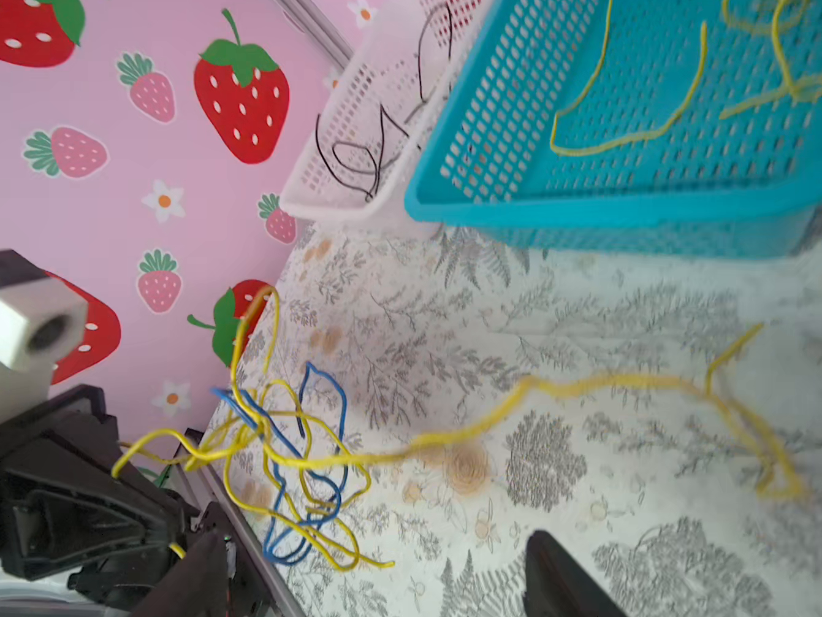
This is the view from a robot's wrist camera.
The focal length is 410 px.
[request] Left of the end effector or right of it, where's the teal basket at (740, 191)?
[reply] Right
[request] Would the gripper still be short of the teal basket after advancing 6 cm in the direction it points?
[reply] Yes
